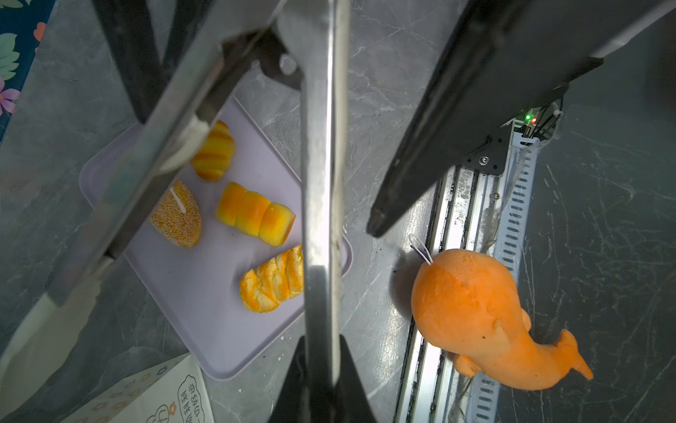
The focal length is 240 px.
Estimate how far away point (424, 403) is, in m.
0.33
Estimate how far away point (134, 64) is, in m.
0.06
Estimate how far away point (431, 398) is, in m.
0.34
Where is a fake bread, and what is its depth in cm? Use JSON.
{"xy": [256, 214], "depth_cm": 29.3}
